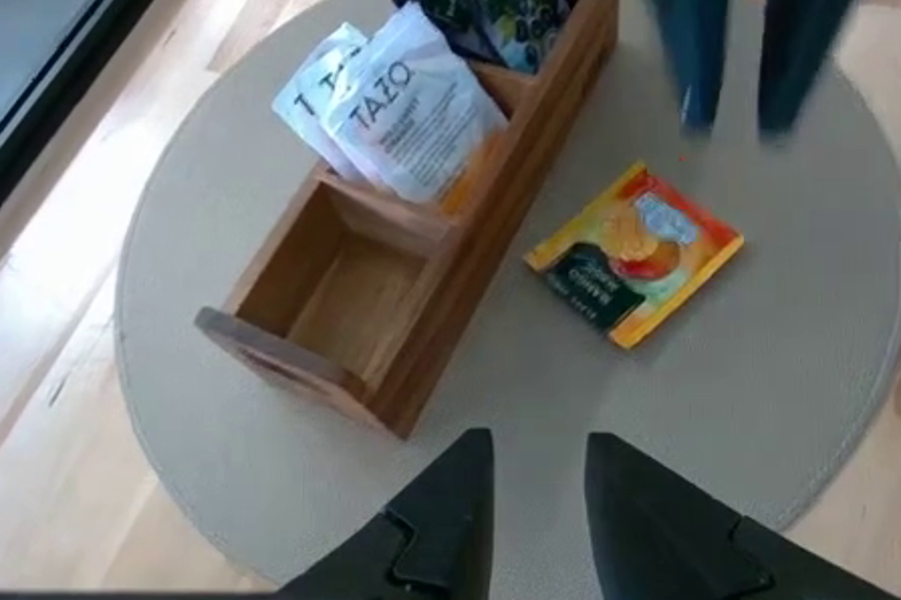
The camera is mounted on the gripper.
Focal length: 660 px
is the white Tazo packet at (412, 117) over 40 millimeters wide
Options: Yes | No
Yes
